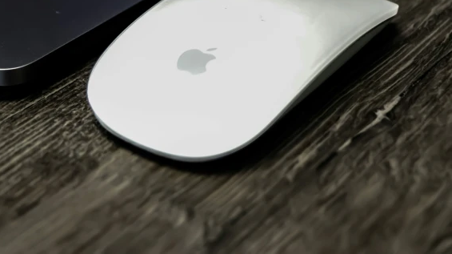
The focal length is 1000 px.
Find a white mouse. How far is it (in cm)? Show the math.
Location: (229, 59)
Opposite edges: (97, 114), (390, 2)
Apparent size = sqrt((390 - 97)^2 + (114 - 2)^2) = 314 px
Actual size ≈ 9.3 cm
Distance = focal length * actual size / apparent size = 1000 * 9.3 / 314 = 29.6 cm
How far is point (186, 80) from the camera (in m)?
0.29
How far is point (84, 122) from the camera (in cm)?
30.3
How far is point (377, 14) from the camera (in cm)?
32.1
